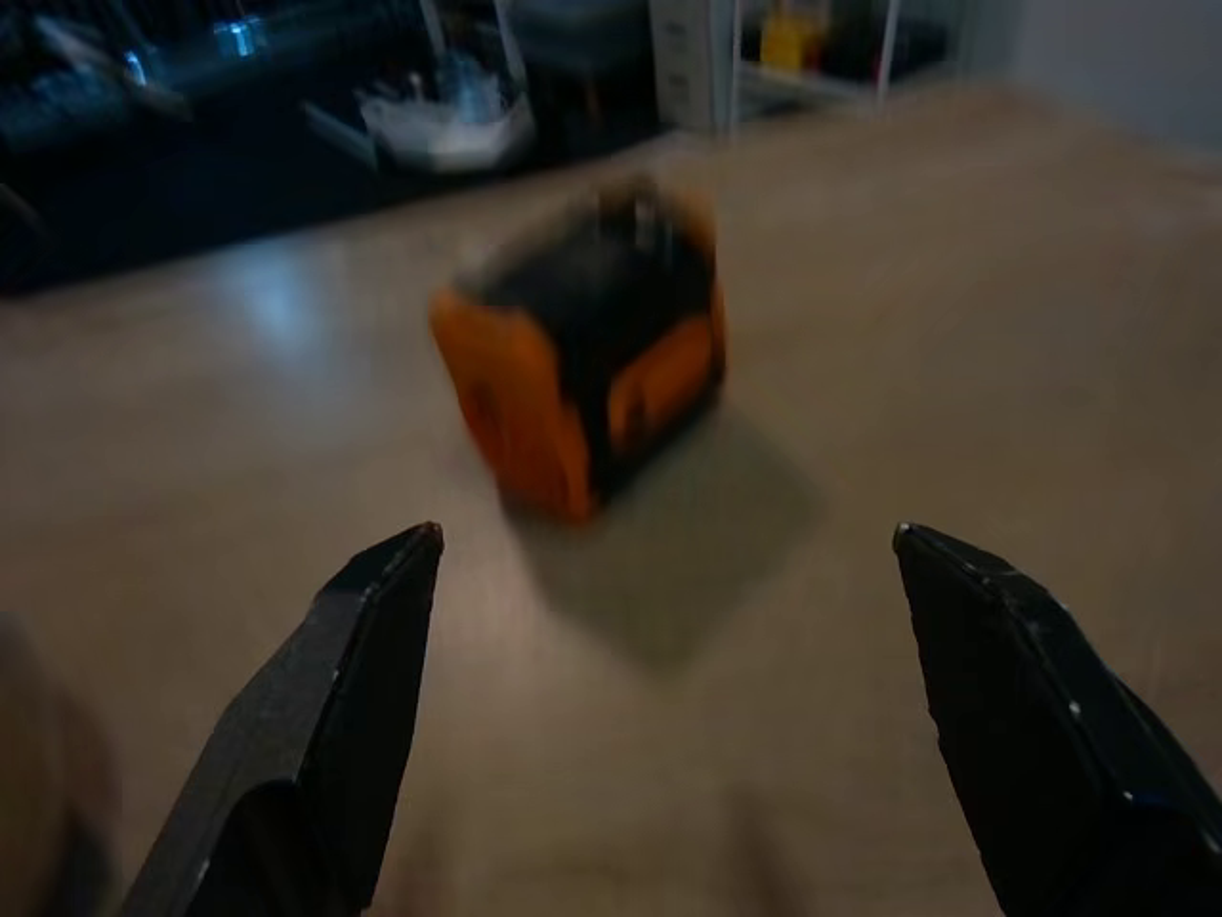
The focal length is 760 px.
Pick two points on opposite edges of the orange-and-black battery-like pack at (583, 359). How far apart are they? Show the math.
True span ≈ 9.6 cm
Edges: (469, 428), (718, 279)
Span in pixels = √((718 - 469)² + (428 - 279)²) = 290 px
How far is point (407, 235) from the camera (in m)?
0.44
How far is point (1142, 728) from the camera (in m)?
0.07
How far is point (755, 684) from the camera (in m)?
0.20
